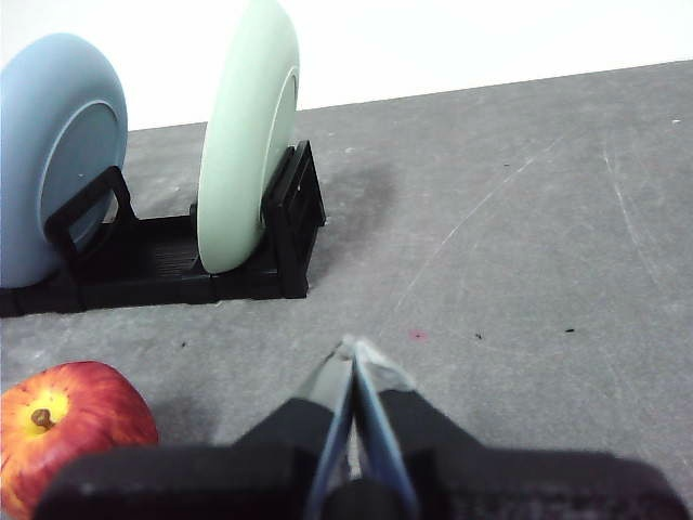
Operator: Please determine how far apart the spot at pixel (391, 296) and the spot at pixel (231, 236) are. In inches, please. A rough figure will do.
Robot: They're about 5 inches apart.
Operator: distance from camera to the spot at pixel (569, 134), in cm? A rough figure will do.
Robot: Estimated at 53 centimeters.
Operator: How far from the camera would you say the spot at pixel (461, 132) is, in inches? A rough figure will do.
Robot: 23 inches.
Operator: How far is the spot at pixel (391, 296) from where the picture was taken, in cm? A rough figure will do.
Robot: It's 35 centimeters away.
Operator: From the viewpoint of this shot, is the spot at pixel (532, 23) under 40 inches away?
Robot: Yes.
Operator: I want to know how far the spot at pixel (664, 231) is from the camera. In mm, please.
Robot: Roughly 361 millimeters from the viewpoint.
